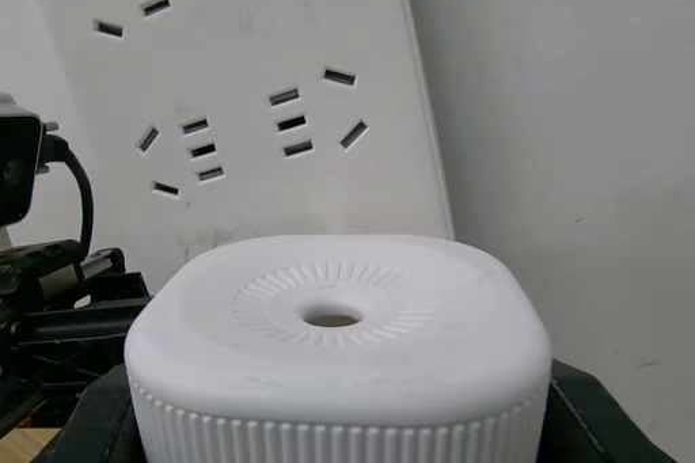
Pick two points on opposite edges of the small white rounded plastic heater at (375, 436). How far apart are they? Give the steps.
Actual span ≈ 5.0 cm
Edges: (141, 436), (538, 436)
Span in pixels = 538 − 141 = 397 px
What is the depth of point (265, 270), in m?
0.094
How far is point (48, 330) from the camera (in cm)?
15.1
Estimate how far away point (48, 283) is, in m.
0.169
